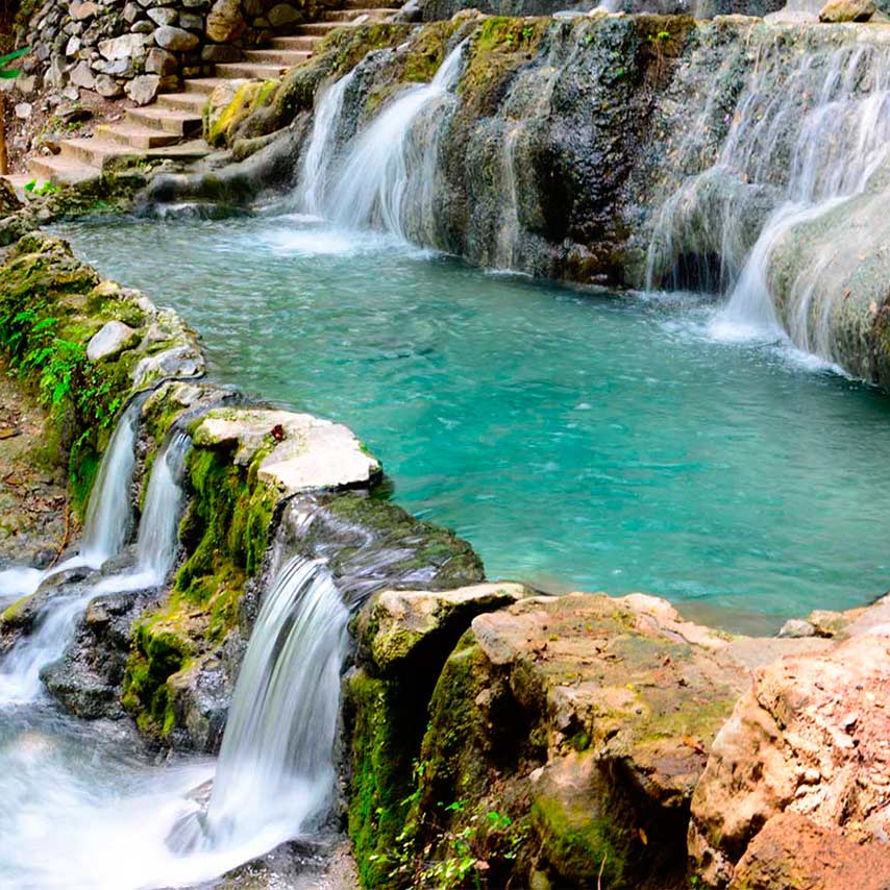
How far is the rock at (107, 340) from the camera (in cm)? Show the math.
Edge pixels: (90, 360), (127, 325)
Physical size ~ 30.7 cm
Size in the image = sqrt((127 - 90)**2 + (360 - 325)**2) = 51 px
Focal length ~ 1260 px
Distance = focal length * physical size / size in the image = 1260 * 30.7 / 51 = 758.5 cm
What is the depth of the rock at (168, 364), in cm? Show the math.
Edge pixels: (131, 375), (204, 359)
Physical size ~ 41.2 cm
Size in the image = sqrt((204 - 131)**2 + (375 - 359)**2) = 75 px
Distance = focal length * physical size / size in the image = 1260 * 41.2 / 75 = 692.2 cm
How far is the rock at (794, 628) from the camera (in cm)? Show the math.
Edge pixels: (778, 631), (816, 631)
Physical size ~ 11.2 cm
Size in the image = 816 - 778 = 38 px
Distance = focal length * physical size / size in the image = 1260 * 11.2 / 38 = 371.4 cm
